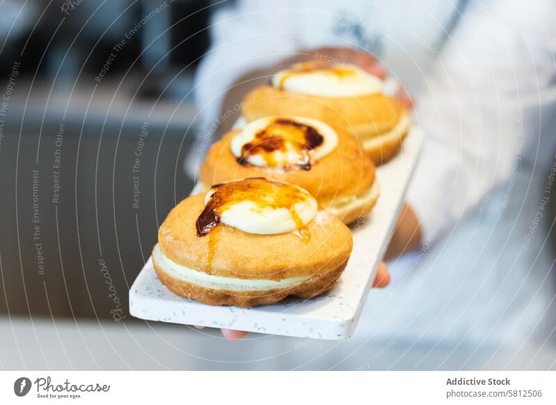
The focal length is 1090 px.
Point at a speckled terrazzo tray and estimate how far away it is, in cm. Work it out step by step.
Pixel: (296, 310)
Endpoints: (135, 316), (394, 225)
Apparent size = √((394 − 135)² + (316 − 225)²) = 275 px
True size ≈ 14.3 cm
Depth = focal length × true size / apparent size = 1090 × 14.3 / 275 = 56.7 cm
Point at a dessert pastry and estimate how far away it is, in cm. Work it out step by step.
Pixel: (251, 245)
Endpoints: (153, 249), (351, 241)
Apparent size = √((351 − 153)² + (249 − 241)²) = 198 px
True size ≈ 10.1 cm
Depth = focal length × true size / apparent size = 1090 × 10.1 / 198 = 55.6 cm
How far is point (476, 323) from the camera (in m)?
0.697
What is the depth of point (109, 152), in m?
0.620
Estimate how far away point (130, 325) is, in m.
0.630
